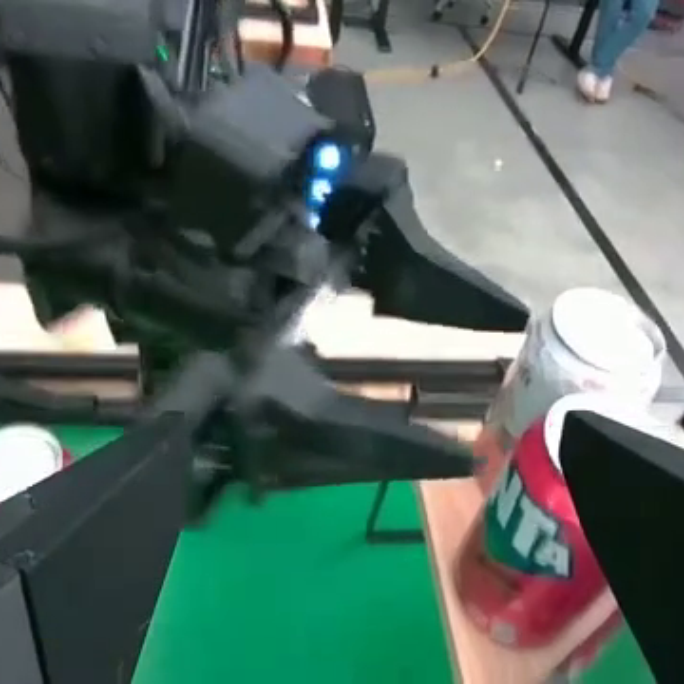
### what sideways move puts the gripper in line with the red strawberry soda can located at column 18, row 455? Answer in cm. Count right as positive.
-19.9

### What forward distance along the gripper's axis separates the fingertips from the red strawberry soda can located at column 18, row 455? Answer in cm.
22.2

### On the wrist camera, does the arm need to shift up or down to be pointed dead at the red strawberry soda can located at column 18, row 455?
down

